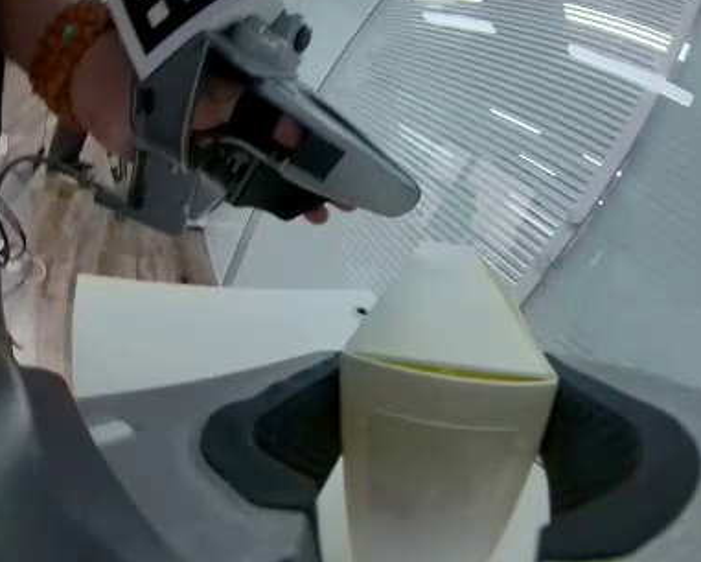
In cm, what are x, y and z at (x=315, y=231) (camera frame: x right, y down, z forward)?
(-12.4, -16.8, 97.9)

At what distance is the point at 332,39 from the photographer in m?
1.030

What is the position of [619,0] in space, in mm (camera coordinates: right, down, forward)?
(581, -637, 229)

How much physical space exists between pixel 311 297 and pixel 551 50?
0.800 metres

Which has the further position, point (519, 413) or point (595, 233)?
point (595, 233)

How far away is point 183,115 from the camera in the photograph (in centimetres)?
11.6

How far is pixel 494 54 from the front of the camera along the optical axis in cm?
49.3

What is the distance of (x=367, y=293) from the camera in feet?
2.441

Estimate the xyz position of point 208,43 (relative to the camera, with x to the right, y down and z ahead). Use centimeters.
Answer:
(-7.2, -9.9, 9.7)

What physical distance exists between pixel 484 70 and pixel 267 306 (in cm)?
74.2

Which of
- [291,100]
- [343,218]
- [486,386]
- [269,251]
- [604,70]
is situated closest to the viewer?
[486,386]

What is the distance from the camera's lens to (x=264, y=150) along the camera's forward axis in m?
0.132

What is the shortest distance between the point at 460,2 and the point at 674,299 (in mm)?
1001

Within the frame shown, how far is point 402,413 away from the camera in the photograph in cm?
7.6

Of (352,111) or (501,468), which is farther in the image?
(352,111)

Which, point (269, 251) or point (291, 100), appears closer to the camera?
point (291, 100)

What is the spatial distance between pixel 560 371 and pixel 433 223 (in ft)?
2.010

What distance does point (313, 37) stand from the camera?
1.157m

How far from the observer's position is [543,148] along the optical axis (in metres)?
0.428

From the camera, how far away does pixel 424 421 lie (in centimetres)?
7.3

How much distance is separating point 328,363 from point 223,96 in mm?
129

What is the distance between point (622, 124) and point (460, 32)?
558mm

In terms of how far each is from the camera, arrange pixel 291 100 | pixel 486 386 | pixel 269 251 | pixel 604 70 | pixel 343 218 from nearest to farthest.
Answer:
1. pixel 486 386
2. pixel 291 100
3. pixel 604 70
4. pixel 343 218
5. pixel 269 251
